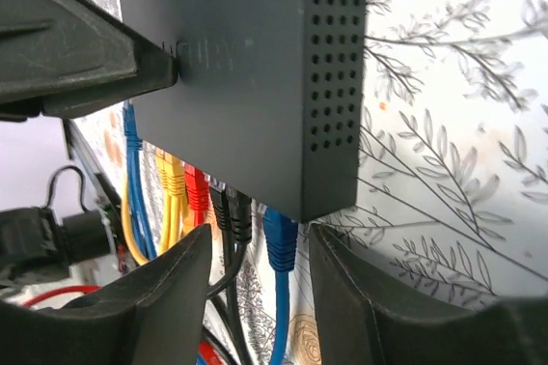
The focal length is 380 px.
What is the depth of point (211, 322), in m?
0.280
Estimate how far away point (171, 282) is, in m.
0.088
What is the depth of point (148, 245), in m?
0.292
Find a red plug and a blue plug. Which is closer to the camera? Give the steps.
Red plug: at (196, 190), depth ≈ 20.5 cm
Blue plug: at (279, 237), depth ≈ 14.6 cm
Comparison: 14.6 < 20.5
Closer: blue plug
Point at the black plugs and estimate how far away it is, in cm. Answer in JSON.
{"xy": [235, 211], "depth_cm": 17.4}
